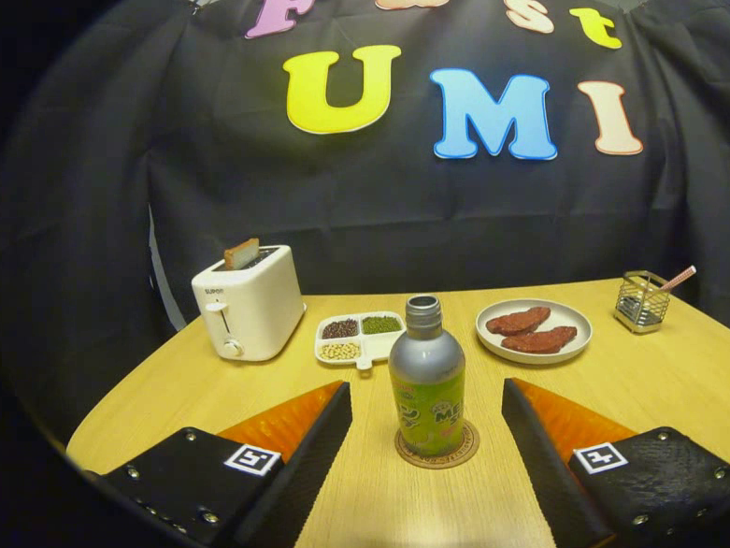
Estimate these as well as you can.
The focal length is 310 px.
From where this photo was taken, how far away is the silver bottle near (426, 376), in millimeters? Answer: 205
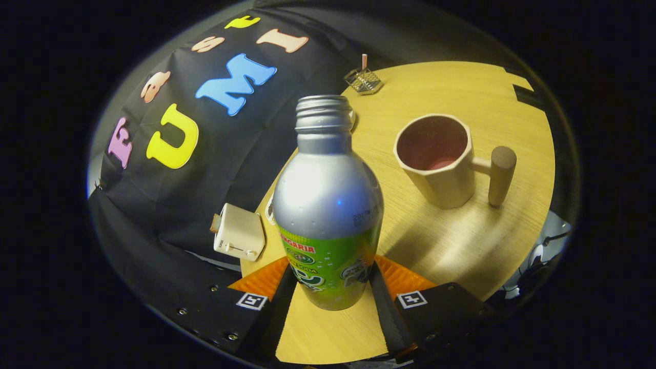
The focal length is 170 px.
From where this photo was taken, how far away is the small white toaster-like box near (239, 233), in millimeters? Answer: 414
